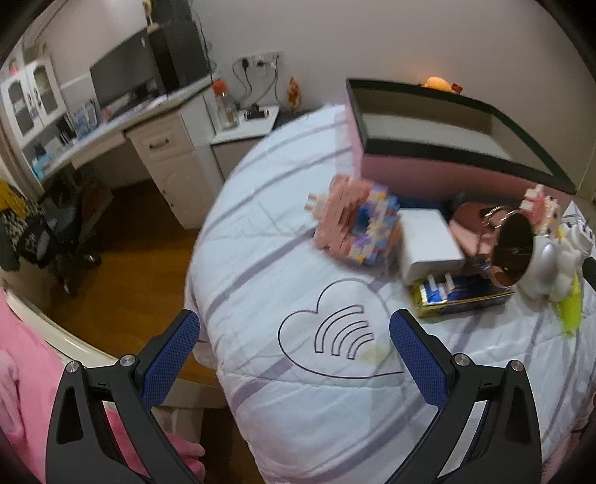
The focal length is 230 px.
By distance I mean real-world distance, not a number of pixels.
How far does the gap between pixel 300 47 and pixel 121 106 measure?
117.0 centimetres

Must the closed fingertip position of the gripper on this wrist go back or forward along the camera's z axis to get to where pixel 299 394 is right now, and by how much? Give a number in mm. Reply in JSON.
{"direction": "back", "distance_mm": 31}

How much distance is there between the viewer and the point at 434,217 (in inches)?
5.37

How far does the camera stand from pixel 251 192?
0.667 feet

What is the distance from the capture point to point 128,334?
0.882 metres

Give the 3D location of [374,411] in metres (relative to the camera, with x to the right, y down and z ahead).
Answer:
(0.041, 0.083, 0.087)

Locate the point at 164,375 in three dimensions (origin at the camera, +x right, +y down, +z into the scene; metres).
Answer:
(-0.050, 0.051, 0.069)

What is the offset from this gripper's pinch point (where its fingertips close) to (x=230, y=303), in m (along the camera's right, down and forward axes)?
(-0.039, 0.002, 0.006)

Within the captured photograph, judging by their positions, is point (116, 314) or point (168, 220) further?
point (168, 220)

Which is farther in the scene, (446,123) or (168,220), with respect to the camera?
(168,220)

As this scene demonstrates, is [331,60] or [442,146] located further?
[331,60]

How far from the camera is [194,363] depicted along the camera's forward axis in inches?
31.49

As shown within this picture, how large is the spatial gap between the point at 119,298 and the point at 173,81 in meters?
1.169

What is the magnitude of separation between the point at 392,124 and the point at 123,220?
73.93 inches

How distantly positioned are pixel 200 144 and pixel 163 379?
1015mm

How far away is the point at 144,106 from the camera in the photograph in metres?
0.735

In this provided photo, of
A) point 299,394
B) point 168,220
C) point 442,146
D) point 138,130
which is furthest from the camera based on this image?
point 168,220

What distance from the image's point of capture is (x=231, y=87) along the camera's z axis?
3.433 ft

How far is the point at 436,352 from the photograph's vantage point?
0.219 feet

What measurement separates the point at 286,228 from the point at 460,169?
147 millimetres

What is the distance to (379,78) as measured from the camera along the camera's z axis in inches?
37.45

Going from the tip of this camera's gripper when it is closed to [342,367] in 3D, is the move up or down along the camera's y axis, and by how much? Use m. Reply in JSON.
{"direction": "down", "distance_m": 0.029}

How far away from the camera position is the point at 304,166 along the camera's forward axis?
0.220 meters

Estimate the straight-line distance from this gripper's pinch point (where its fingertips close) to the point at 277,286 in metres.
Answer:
0.016

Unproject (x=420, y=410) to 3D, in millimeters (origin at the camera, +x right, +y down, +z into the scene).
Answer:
(66, 85, 81)

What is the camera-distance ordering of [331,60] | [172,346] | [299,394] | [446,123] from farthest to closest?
1. [331,60]
2. [446,123]
3. [299,394]
4. [172,346]

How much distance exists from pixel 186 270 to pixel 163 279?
0.484ft
